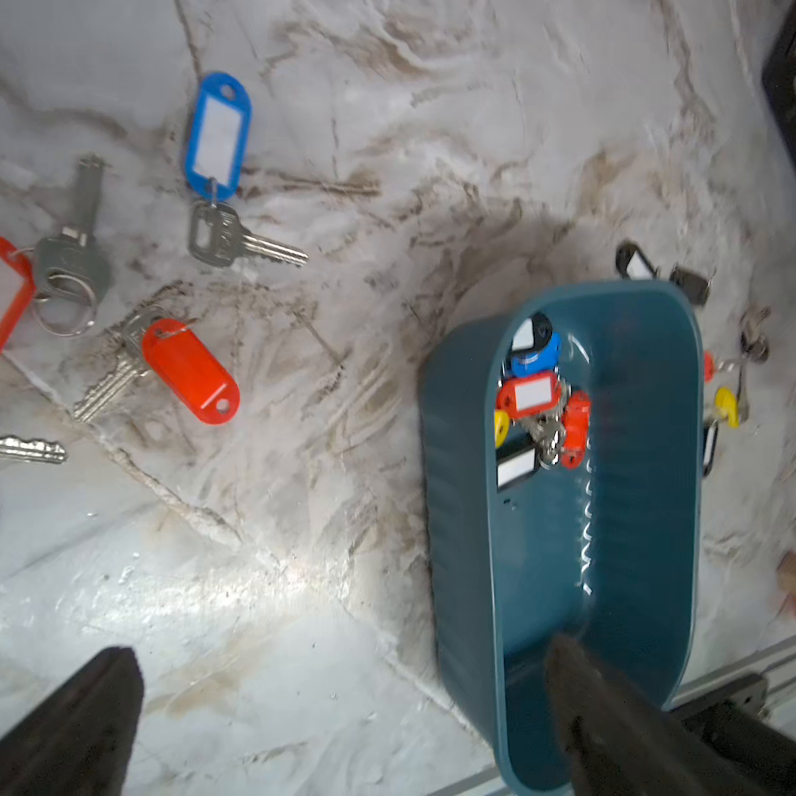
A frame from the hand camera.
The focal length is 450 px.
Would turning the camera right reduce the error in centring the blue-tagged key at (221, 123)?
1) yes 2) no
2)
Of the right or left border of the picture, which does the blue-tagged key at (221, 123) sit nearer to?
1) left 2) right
1)
